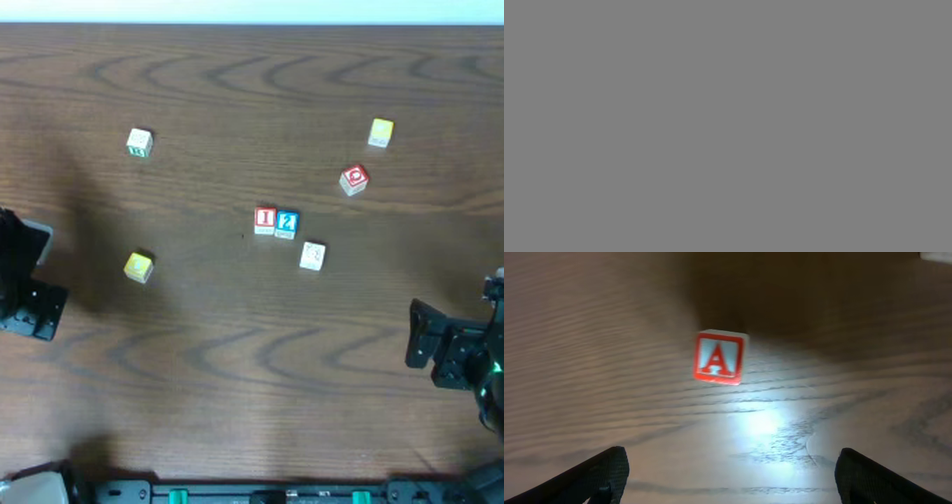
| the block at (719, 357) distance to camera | 5.5 inches |
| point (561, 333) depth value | 7.2 inches |
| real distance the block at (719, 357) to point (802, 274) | 3.0 inches |
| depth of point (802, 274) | 5.8 inches |
